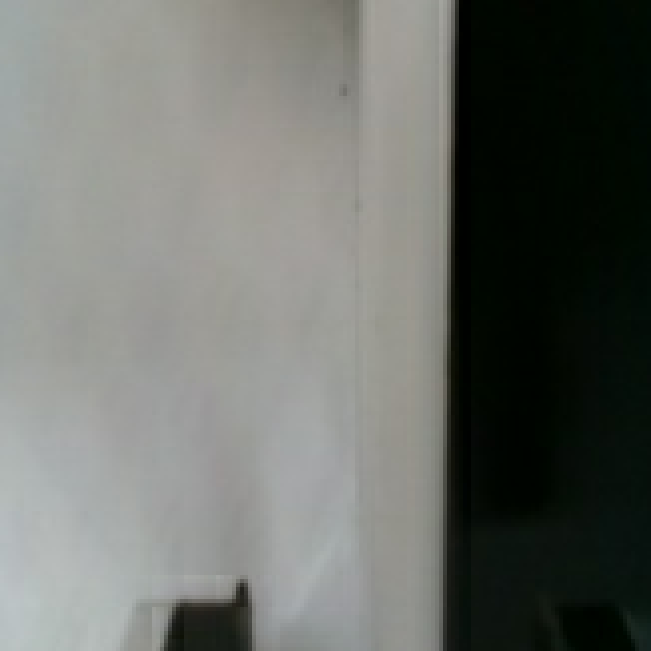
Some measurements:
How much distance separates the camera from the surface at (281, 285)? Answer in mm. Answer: Approx. 84mm
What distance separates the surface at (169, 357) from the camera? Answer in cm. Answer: Approx. 8.6cm
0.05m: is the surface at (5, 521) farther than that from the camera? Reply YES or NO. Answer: YES
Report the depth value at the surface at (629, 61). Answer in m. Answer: Approx. 0.082m
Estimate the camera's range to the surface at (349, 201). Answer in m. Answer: Approx. 0.082m
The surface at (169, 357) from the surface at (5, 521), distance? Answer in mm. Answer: Approx. 27mm
